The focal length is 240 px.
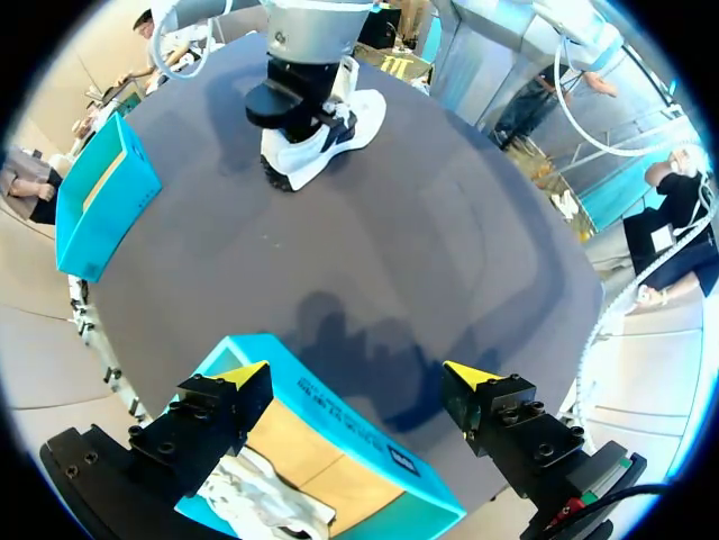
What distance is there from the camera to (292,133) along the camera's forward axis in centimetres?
30.6

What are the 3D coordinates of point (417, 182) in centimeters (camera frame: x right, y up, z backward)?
(11.0, 17.1, -40.7)

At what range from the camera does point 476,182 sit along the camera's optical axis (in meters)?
0.423

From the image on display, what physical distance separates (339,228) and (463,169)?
0.294m

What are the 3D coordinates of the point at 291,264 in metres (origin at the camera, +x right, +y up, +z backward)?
(-0.102, 0.016, -0.356)

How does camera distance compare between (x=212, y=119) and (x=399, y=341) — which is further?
(x=212, y=119)

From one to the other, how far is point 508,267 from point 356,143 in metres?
0.372

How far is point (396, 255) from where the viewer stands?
37.4 cm

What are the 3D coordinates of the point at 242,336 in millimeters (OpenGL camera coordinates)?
(-124, -66, -227)

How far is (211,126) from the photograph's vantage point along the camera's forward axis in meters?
0.407

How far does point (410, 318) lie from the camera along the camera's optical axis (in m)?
0.355

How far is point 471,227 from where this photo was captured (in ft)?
1.306

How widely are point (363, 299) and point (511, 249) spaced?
312mm

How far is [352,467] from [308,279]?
12.43 inches

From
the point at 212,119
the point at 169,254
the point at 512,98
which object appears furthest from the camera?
the point at 512,98

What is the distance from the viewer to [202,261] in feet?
1.128

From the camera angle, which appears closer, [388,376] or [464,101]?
[388,376]

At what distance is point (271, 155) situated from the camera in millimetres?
308

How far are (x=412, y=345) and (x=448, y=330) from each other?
0.066 m

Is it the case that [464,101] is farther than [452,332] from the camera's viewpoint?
Yes

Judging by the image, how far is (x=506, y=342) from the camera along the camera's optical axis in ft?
1.179

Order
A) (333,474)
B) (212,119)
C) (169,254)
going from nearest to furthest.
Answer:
(333,474), (169,254), (212,119)

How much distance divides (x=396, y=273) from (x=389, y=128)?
315 mm
